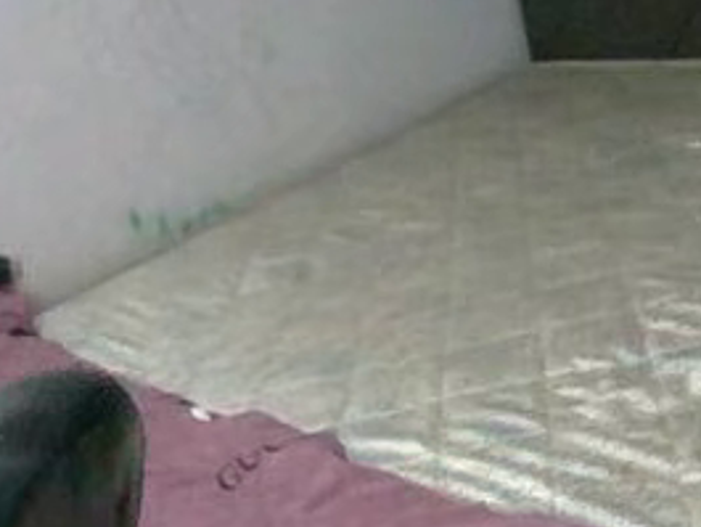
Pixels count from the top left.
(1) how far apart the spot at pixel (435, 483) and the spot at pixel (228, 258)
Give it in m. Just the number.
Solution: 0.670
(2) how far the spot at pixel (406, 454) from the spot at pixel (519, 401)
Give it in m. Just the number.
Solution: 0.112
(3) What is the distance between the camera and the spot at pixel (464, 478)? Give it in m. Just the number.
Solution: 0.841
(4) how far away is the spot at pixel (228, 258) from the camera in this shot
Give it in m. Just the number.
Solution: 1.445
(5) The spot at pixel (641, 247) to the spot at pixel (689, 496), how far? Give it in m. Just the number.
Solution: 0.443
